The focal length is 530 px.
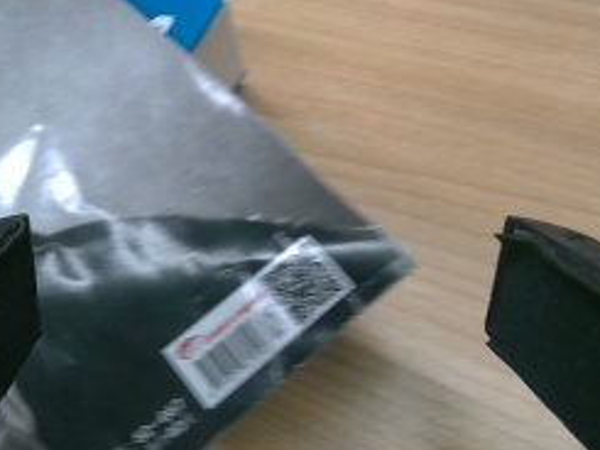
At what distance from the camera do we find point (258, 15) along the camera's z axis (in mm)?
225

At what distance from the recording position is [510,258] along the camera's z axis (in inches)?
3.55

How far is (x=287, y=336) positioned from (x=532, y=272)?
0.045 meters

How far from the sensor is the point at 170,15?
164 millimetres

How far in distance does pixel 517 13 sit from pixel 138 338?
18.2 centimetres

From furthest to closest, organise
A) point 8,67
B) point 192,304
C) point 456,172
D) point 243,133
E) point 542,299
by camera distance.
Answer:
1. point 456,172
2. point 8,67
3. point 243,133
4. point 192,304
5. point 542,299

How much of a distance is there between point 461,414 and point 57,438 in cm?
9.9

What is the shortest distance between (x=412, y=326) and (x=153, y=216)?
0.264 ft

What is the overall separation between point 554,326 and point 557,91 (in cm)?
13.0

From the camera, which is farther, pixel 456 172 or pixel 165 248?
pixel 456 172

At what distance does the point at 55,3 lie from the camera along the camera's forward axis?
6.26 inches

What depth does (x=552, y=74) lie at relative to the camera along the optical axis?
19.2 centimetres

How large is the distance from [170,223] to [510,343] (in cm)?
7.0

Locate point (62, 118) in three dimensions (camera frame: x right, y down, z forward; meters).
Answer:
(-0.067, -0.030, 0.141)

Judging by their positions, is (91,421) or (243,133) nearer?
(91,421)

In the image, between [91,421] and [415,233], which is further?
[415,233]

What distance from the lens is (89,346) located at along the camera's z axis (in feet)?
0.347

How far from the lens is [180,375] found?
0.337 feet

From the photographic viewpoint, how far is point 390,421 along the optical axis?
146 millimetres

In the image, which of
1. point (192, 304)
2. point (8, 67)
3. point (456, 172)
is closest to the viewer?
point (192, 304)

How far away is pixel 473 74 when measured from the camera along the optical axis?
0.644 feet

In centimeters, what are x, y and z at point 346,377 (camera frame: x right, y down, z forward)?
(1.2, 4.2, 15.2)

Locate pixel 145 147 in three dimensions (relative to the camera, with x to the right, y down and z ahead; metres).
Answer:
(-0.040, -0.020, 0.132)
